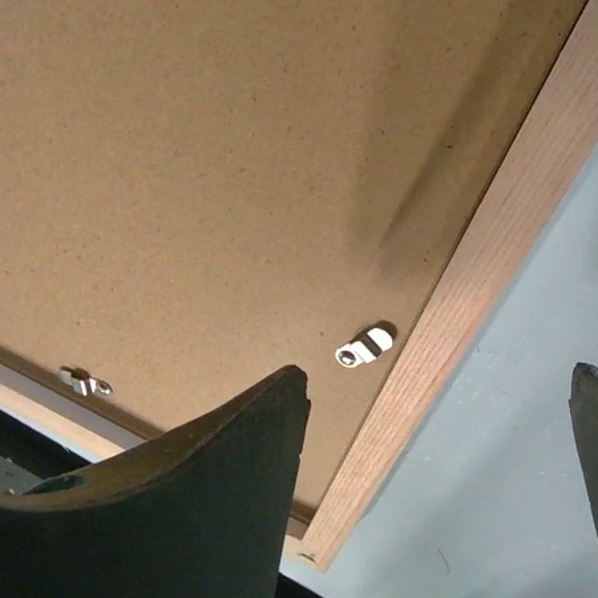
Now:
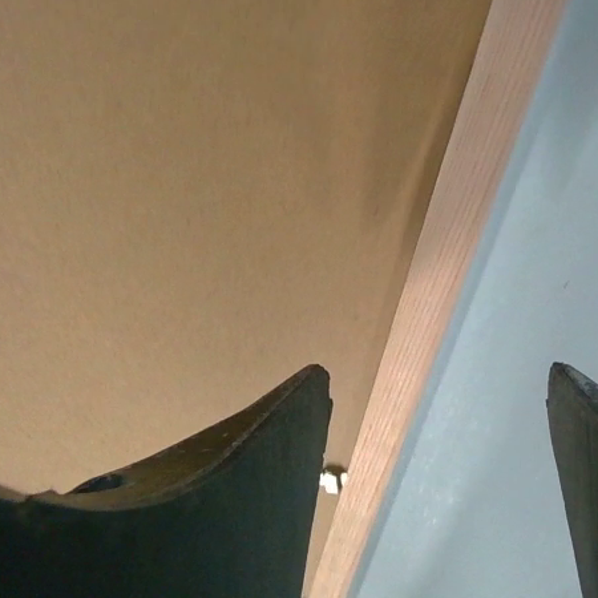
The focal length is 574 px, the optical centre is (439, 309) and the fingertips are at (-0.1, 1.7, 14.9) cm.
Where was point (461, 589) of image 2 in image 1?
[493, 515]
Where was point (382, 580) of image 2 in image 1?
[402, 496]
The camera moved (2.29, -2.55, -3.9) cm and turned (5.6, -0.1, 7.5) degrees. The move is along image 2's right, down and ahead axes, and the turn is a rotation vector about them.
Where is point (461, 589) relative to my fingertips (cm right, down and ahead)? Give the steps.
In image 1: (493, 515)
Lens distortion: small
Corrected for the turn = (493, 515) rotated by (-5.6, 0.1, -7.5) degrees = (528, 571)
Disparity in x = 528 - 461 = 67 px
Pixels from centre = 528 - 439 = 89 px
Depth = (focal length * move right - pixels from centre * move ahead) / disparity = (574 * 2.29 - 89 * (-3.9)) / 67 = (1314.46 - (-347.1)) / 67 = 1661.56 / 67 = 24.8 cm
Right of the camera = (x - centre x) * depth / focal length = (461 - 439) * 24.8 / 574 = 1.0 cm
Down from the camera = (y - centre y) * depth / focal length = (589 - 309) * 24.8 / 574 = 12.1 cm
Offset = (right, down, depth) - fingertips = (1.0, 12.1, 24.8) - (-0.1, 1.7, 14.9) = (1.1, 10.4, 9.9) cm
Would closing now pinch that exact spot? no
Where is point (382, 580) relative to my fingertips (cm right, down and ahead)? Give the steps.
In image 1: (402, 496)
Lens distortion: small
Corrected for the turn = (402, 496) rotated by (-5.6, 0.1, -7.5) degrees = (431, 563)
Disparity in x = 431 - 382 = 49 px
Pixels from centre = 431 - 439 = -8 px
Depth = (focal length * move right - pixels from centre * move ahead) / disparity = (574 * 2.29 - (-8) * (-3.9)) / 49 = (1314.46 - 31.2) / 49 = 1283.26 / 49 = 26.2 cm
Right of the camera = (x - centre x) * depth / focal length = (382 - 439) * 26.2 / 574 = -2.6 cm
Down from the camera = (y - centre y) * depth / focal length = (580 - 309) * 26.2 / 574 = 12.4 cm
Offset = (right, down, depth) - fingertips = (-2.6, 12.4, 26.2) - (-0.1, 1.7, 14.9) = (-2.5, 10.7, 11.3) cm
Would closing now pinch that exact spot? no
